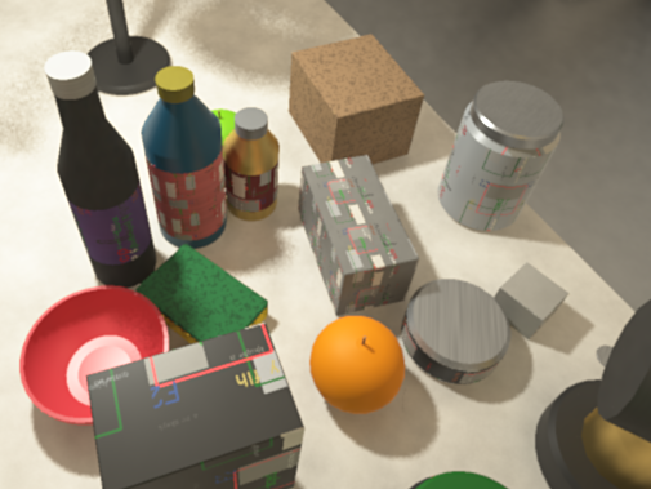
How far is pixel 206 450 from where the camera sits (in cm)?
28.8

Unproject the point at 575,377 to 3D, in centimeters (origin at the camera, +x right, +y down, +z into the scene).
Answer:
(20.7, 10.9, 53.4)

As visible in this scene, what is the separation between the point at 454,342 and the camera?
50.1 cm

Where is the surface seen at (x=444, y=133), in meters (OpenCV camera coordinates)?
(0.136, -0.130, 0.697)

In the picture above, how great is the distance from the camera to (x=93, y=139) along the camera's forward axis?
404 mm

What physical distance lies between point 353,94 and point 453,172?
0.124m

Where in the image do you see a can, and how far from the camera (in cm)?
[455,330], 50.7 cm

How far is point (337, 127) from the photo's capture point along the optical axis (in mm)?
580

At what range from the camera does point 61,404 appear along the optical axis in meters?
0.456

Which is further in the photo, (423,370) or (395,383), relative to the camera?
(423,370)

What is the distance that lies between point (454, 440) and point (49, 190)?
45.1 cm

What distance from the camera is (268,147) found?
1.745 ft

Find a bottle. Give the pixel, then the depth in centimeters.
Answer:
(99, 177), 42.0 centimeters

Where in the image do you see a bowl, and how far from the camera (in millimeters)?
[87,346], 496 millimeters

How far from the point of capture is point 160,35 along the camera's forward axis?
0.764 metres

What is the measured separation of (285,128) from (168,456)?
0.460 m

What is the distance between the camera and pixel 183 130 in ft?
1.502

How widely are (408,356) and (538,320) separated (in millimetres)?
112
